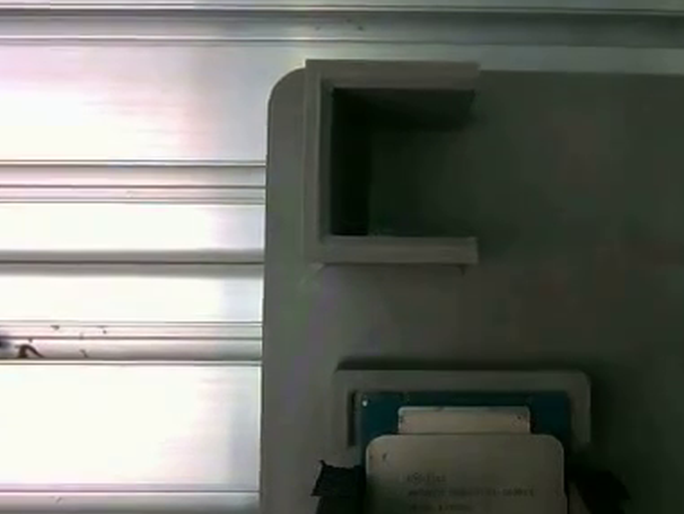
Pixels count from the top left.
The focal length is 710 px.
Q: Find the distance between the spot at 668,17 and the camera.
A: 17.1 cm
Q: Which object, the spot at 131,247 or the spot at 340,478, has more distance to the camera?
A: the spot at 131,247
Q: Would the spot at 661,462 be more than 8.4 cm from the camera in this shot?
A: yes
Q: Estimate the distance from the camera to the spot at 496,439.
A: 15.1 cm
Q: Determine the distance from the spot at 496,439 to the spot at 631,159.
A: 7.4 cm
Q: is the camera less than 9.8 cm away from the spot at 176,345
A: no
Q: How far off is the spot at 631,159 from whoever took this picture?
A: 16.5 cm
